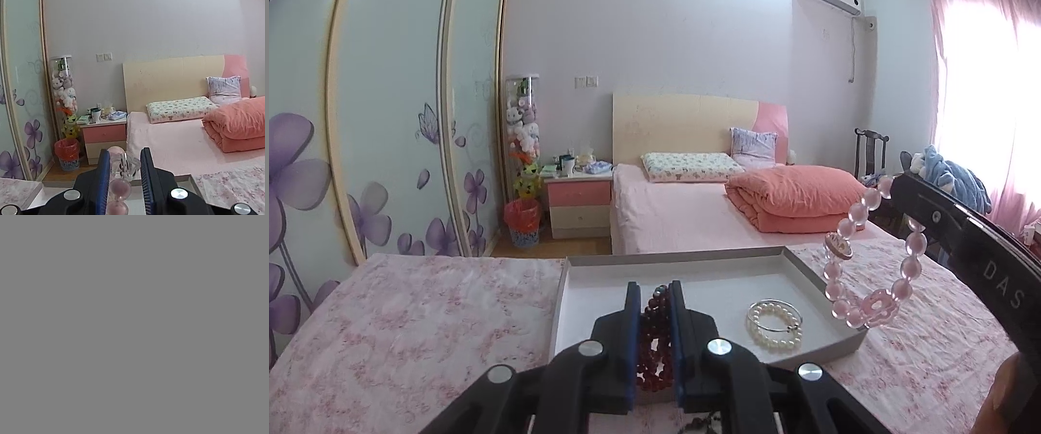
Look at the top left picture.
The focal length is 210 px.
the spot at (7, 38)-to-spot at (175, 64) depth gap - 78 cm
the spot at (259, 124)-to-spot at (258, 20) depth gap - 109 cm
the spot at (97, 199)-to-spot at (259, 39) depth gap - 212 cm
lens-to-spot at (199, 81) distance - 221 cm
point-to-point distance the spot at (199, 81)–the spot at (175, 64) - 33 cm
